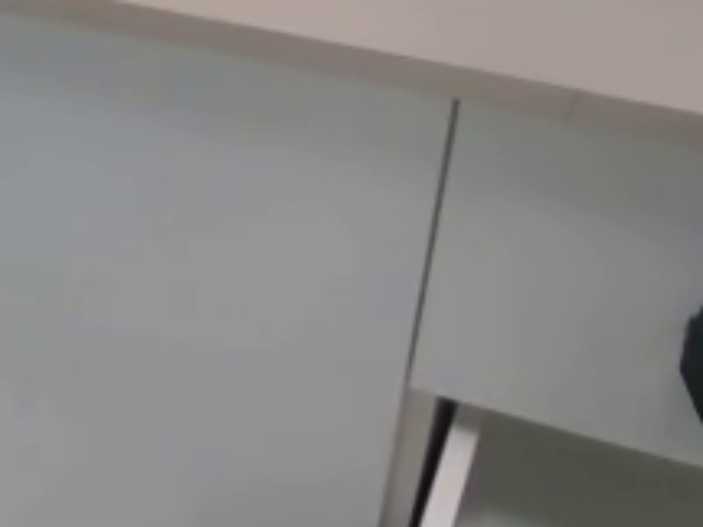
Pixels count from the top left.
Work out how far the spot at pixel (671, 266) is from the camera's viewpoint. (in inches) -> 20.9 in
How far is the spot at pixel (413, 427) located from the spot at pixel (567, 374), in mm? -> 110 mm
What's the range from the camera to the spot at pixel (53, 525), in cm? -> 87.0 cm
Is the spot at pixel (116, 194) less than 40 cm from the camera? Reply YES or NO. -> NO
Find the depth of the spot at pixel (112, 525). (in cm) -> 84.1 cm
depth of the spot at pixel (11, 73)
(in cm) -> 55.6 cm
